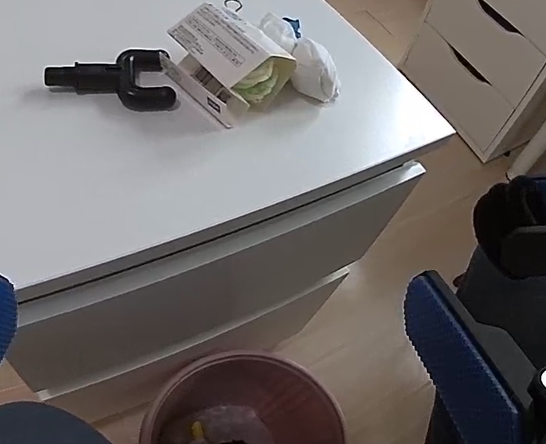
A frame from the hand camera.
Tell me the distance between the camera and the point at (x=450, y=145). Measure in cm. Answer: I'd say 111.5 cm.
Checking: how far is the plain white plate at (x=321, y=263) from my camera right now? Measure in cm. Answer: There isn't a plain white plate in this view.
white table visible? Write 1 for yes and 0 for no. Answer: 1
